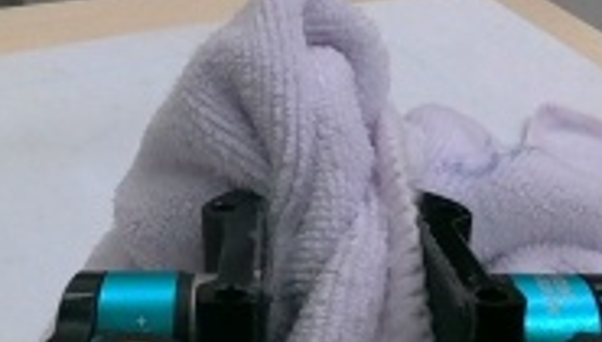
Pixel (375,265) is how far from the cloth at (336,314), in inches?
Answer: 0.4 in.
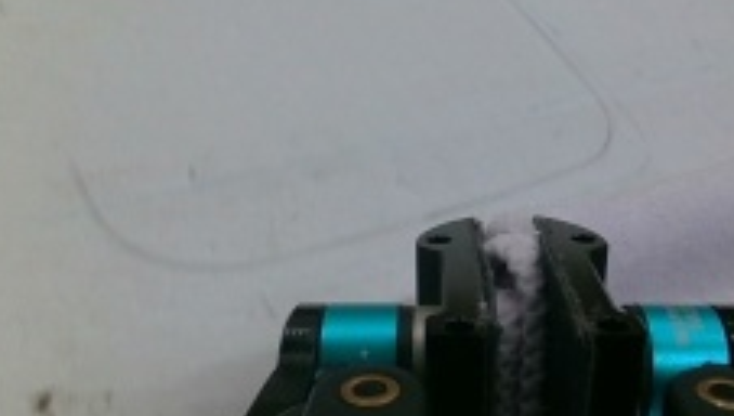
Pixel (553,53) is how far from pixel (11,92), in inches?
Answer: 6.0 in.
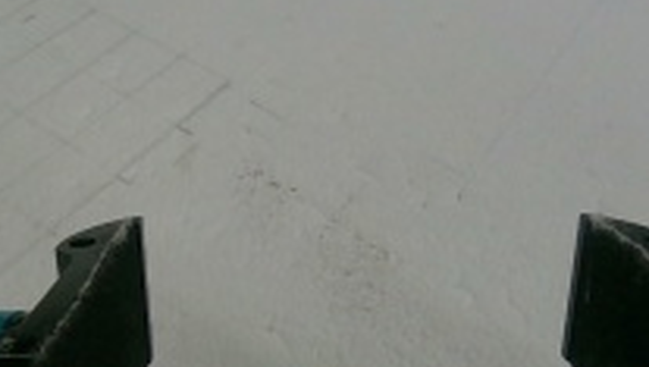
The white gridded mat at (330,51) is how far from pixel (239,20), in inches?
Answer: 1.3 in.
